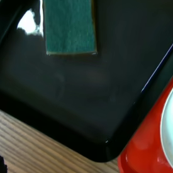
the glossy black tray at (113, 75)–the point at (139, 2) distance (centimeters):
9
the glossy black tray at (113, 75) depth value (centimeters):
25
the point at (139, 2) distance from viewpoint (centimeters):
24
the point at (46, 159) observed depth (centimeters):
27
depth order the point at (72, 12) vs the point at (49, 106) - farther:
point at (49, 106)
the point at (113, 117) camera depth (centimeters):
26
